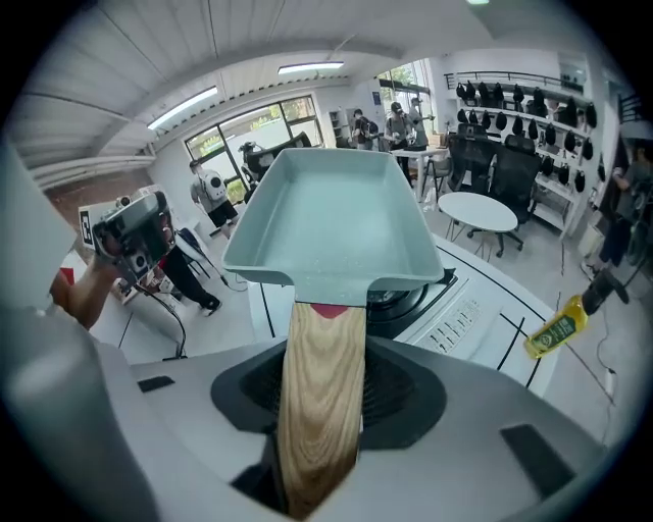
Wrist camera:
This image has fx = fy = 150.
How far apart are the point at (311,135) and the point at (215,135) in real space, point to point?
2.54 m
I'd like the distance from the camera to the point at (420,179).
1.92 m
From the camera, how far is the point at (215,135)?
2.65 m
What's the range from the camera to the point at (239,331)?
1.29 m
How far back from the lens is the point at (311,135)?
3.65 m
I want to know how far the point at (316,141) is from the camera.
3.81 m
